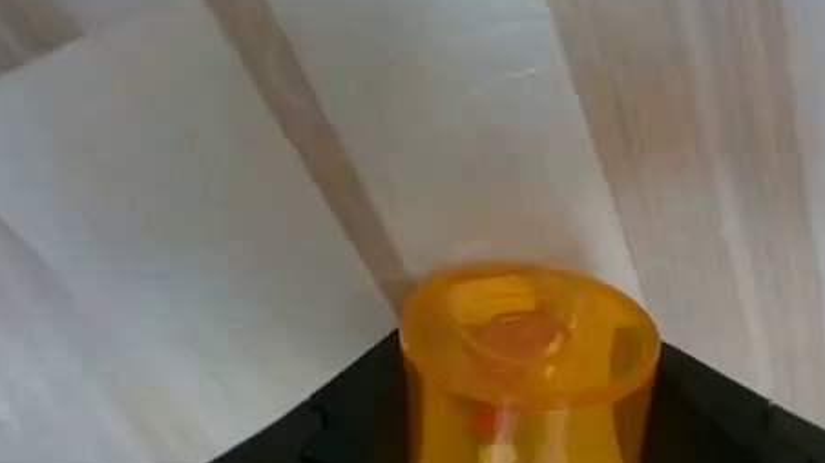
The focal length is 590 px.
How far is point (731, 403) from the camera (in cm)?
7.3
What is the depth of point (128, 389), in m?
0.096
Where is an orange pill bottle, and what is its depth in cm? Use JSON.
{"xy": [521, 412], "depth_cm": 7.9}
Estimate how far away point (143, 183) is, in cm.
8.2
